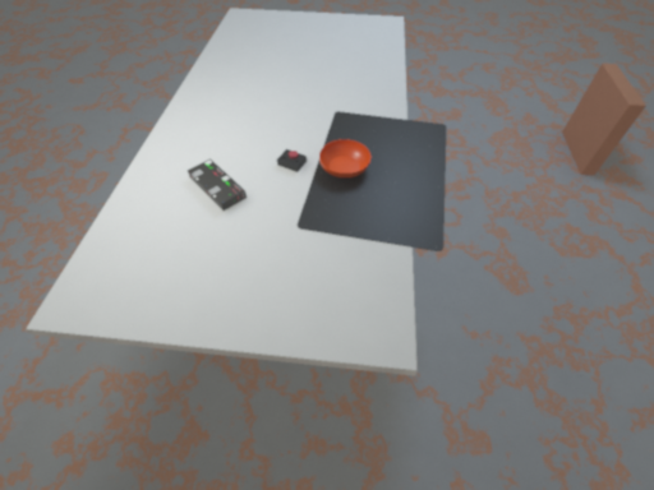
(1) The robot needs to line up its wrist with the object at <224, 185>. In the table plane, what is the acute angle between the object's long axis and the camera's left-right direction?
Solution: 48 deg
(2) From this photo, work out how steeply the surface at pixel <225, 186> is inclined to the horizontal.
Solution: 0 deg
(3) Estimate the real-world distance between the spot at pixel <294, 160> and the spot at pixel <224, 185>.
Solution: 215 millimetres
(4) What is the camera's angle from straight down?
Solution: 38 deg
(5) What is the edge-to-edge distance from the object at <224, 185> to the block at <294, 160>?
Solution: 143 millimetres
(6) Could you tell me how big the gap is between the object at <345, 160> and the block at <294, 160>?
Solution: 42 millimetres
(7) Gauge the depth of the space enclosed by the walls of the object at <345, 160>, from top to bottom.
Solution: 38 millimetres
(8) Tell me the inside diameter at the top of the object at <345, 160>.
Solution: 144 millimetres
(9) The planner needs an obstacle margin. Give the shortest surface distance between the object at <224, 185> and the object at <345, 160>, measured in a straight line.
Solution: 223 millimetres
